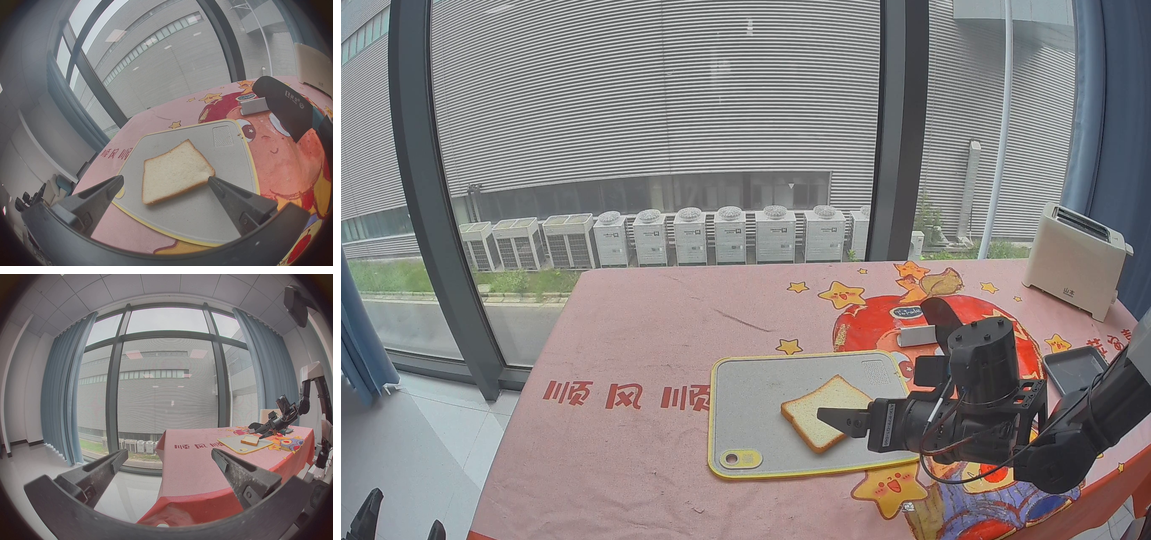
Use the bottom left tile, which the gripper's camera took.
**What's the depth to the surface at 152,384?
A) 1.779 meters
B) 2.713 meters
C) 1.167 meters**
C

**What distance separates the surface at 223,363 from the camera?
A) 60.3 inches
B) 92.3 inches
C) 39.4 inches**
C

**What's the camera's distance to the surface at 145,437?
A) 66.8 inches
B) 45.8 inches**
B

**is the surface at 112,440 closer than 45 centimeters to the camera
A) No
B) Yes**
A

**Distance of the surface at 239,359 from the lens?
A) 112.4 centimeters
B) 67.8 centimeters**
A

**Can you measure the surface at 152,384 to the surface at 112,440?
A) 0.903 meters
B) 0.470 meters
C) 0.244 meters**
A

